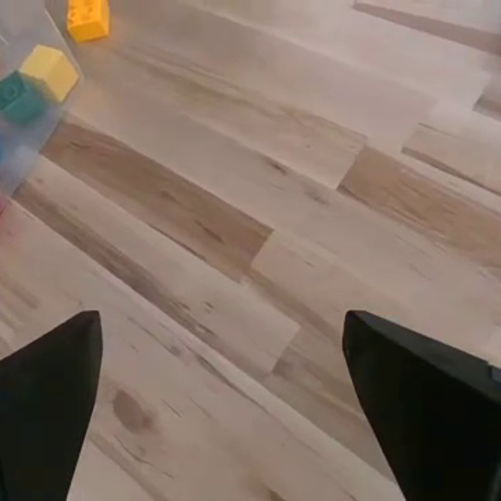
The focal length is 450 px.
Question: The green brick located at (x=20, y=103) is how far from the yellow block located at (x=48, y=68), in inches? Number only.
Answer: 1.4

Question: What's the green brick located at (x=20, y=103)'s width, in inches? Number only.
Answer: 1.3

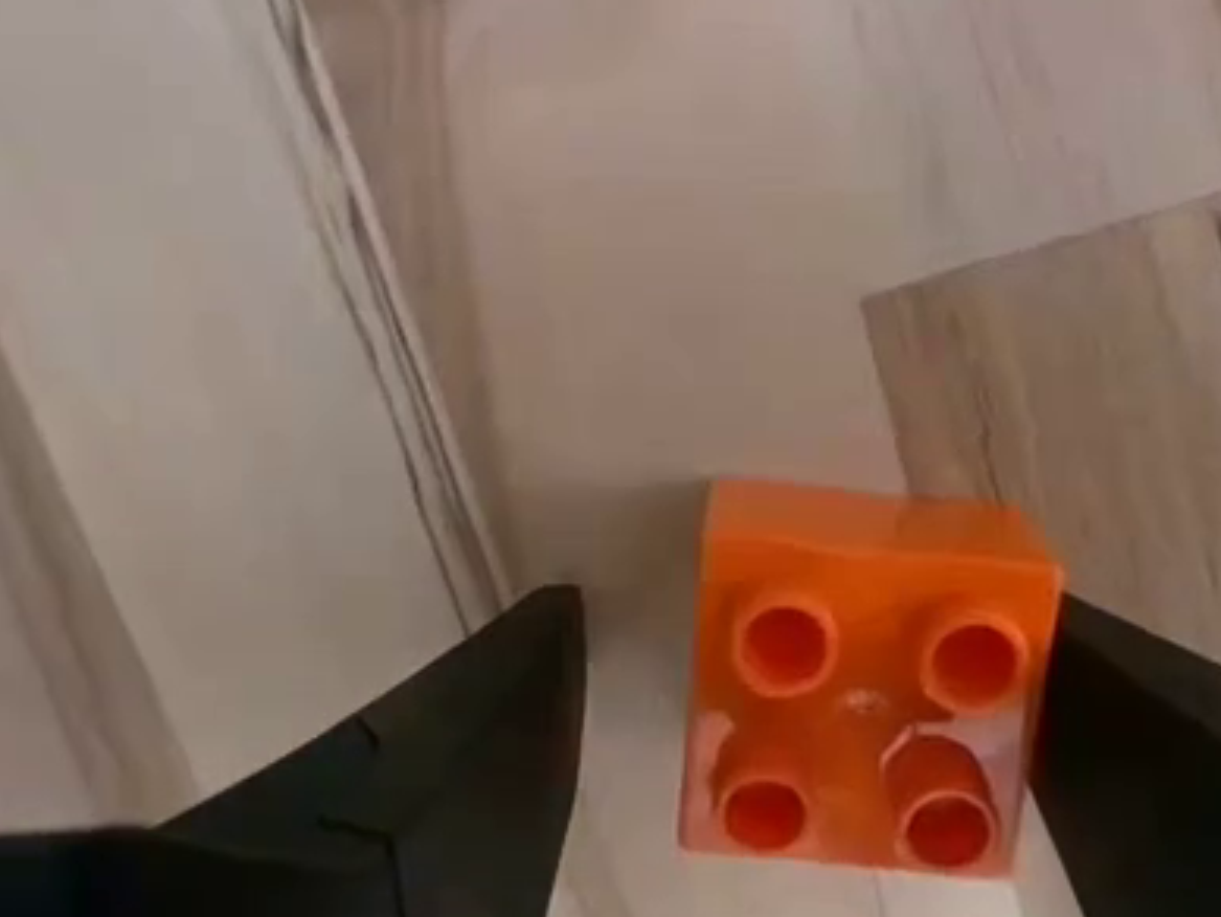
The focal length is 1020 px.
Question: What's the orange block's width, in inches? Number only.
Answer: 1.1

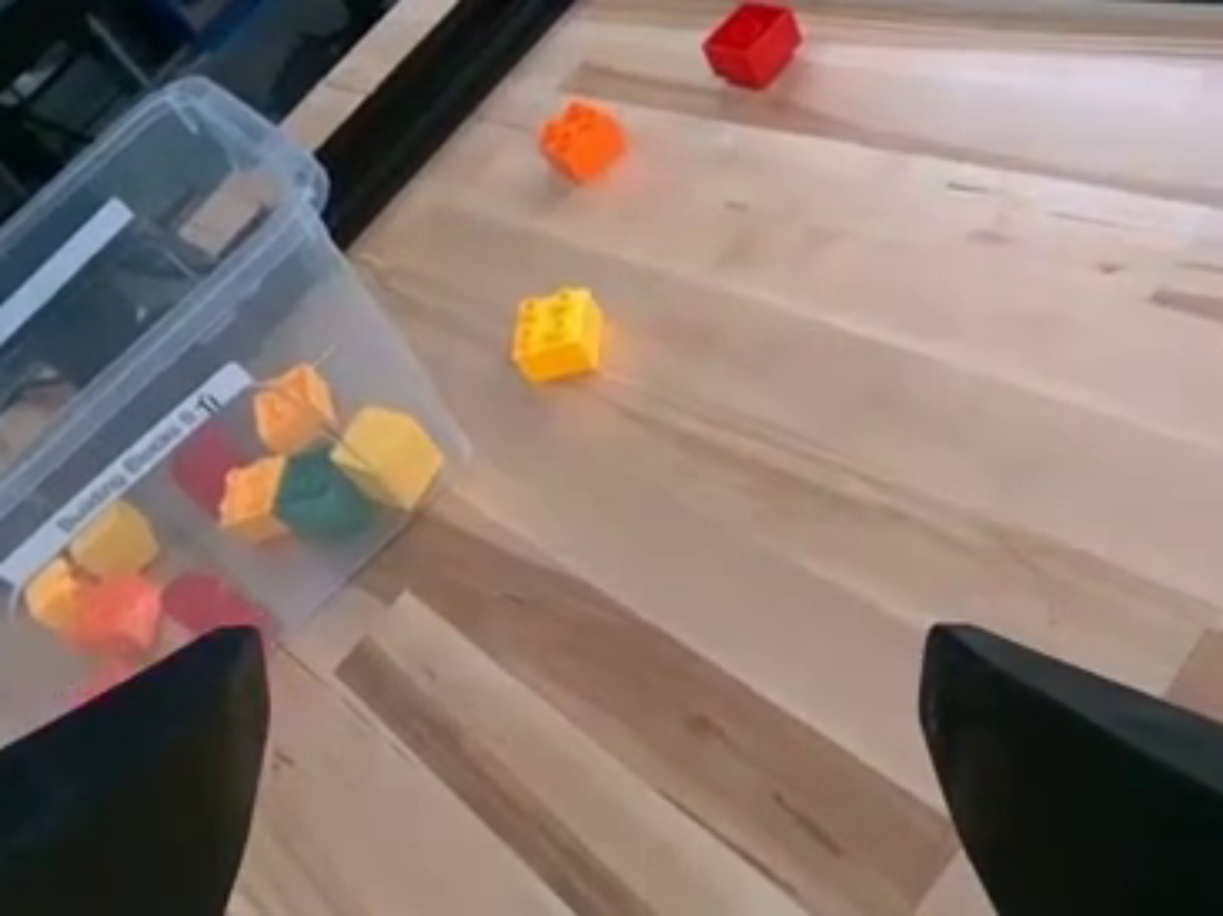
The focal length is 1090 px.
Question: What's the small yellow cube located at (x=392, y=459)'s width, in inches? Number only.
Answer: 1.4

